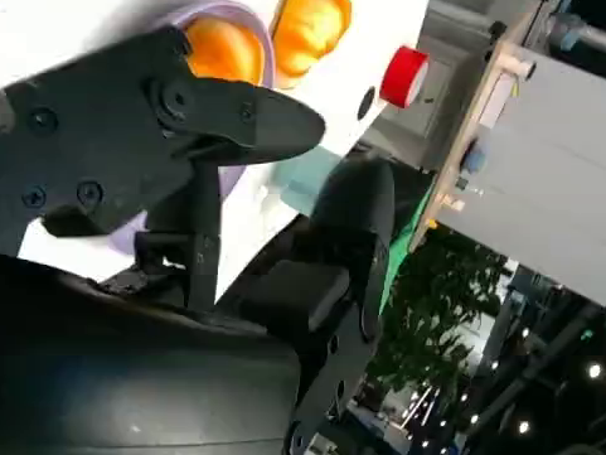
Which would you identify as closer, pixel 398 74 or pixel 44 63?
pixel 44 63

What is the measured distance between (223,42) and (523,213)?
220.4 centimetres

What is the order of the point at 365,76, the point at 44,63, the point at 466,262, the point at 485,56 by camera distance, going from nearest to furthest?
1. the point at 44,63
2. the point at 365,76
3. the point at 485,56
4. the point at 466,262

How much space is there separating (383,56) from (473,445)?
200.88 inches

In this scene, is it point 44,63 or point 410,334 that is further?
point 410,334

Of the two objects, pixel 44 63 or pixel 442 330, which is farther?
pixel 442 330

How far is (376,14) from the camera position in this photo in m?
0.635

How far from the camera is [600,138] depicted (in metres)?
1.909

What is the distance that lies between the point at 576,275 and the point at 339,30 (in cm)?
227.1

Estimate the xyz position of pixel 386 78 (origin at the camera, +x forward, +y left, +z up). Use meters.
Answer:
(0.807, -0.135, 0.242)

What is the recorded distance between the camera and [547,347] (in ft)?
15.436

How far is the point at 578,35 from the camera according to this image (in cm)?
208.0

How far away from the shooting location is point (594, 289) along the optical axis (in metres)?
2.287

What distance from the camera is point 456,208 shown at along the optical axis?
2427 mm

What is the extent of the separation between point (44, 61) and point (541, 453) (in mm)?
5492

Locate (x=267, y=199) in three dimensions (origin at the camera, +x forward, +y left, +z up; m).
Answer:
(0.628, 0.044, 0.035)

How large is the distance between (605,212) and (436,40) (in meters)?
1.014

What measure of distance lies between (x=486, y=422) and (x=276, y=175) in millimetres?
5071

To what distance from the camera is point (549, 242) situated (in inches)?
89.86

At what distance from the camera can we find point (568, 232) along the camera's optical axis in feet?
7.218

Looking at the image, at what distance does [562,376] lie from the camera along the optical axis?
15.107ft

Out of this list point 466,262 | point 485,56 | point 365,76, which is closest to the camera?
point 365,76

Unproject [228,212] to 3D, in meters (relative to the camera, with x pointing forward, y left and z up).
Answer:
(0.544, 0.081, 0.016)
